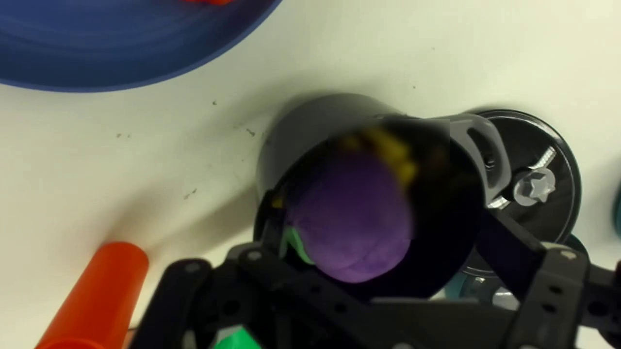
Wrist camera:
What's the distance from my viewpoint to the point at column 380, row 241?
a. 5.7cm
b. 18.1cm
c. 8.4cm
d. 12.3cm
b
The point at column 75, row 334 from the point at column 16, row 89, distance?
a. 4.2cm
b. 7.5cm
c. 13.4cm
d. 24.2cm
c
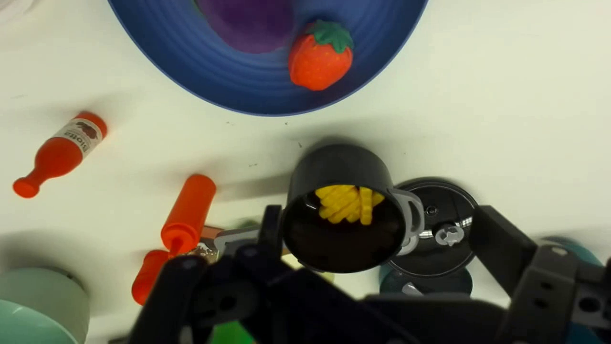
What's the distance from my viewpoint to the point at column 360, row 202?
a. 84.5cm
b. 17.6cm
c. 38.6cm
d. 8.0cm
c
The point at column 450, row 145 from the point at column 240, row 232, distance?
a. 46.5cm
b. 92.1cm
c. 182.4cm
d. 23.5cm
d
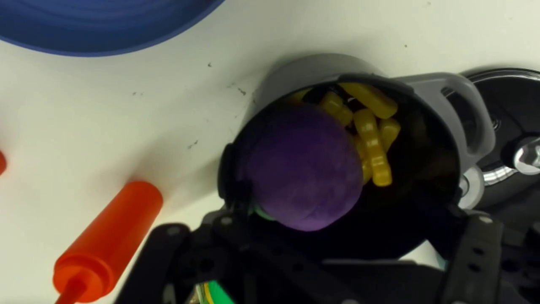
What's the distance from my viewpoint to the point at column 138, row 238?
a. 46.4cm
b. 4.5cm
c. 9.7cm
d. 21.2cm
d
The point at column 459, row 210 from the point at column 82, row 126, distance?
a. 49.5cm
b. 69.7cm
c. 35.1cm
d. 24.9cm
d
